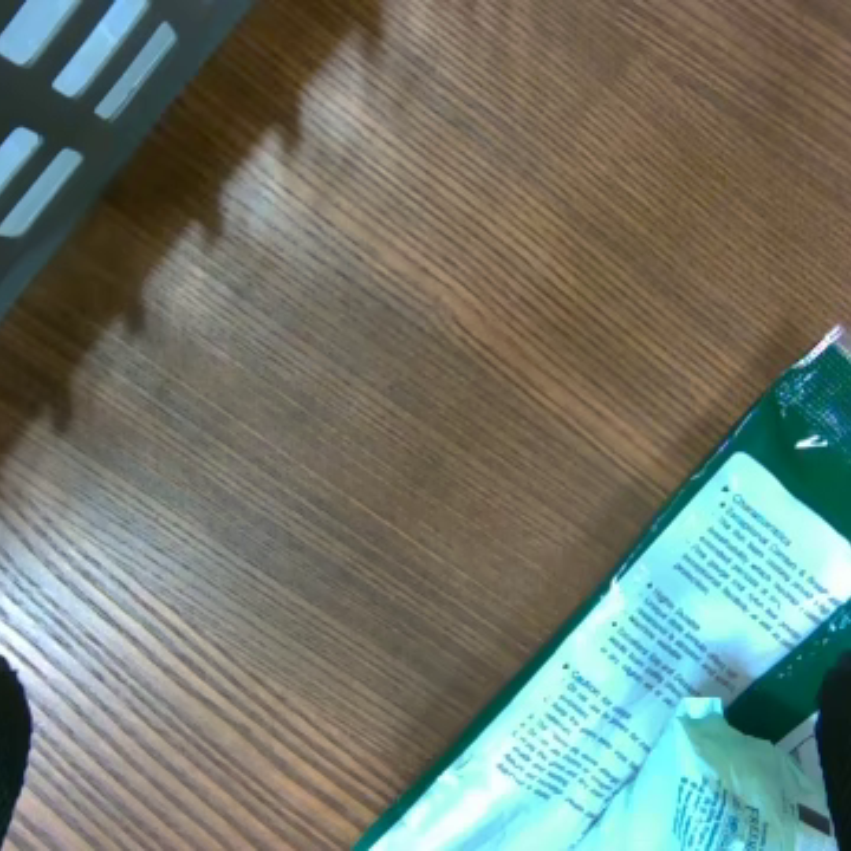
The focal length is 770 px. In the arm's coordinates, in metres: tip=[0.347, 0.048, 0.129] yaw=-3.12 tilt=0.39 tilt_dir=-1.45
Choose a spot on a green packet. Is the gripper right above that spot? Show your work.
Green packet: at (833, 544)
Where the gripper would land: (444, 507)
Gap right in the image: about 0.113 m
Gap up in the image: about -0.007 m
Image right, in the arm's axes = (cos(yaw), sin(yaw)) = (cos(-3.12), sin(-3.12)) = (-1.000, -0.022)
Image up, in the arm's axes = (-sin(yaw), cos(yaw)) = (0.022, -1.000)
Move = gap right * image right + gap up * image up = 0.113 * (-1.000, -0.022) + (-0.007) * (0.022, -1.000) = (-0.113, 0.005) m
Goal = tip + move = (0.347, 0.048) + (-0.113, 0.005) = (0.234, 0.053) m
Distance to move = sqrt((-0.113)^2 + 0.005^2) = 0.113 m
Lined up (within 0.02 m)? 0.113 >= 0.02, so no
